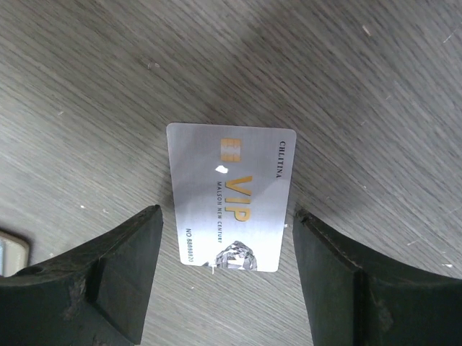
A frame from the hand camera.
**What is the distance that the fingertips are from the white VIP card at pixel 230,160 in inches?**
1

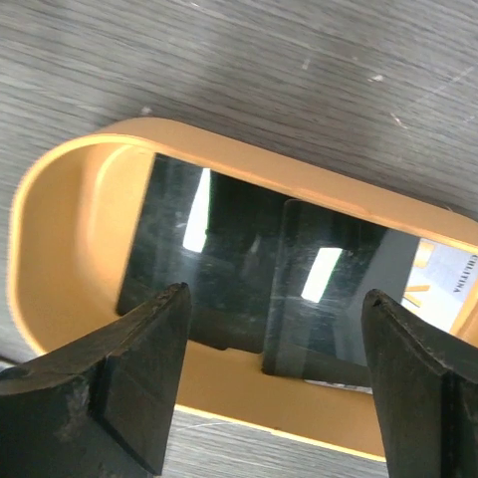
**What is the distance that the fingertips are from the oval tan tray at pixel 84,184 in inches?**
3

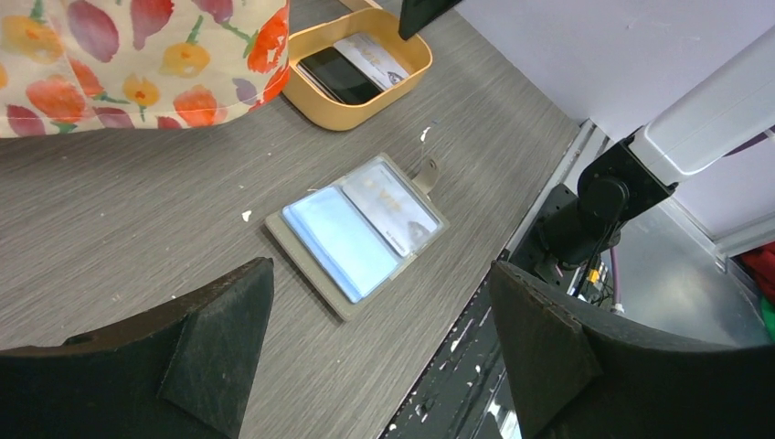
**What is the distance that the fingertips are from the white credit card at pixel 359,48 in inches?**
15

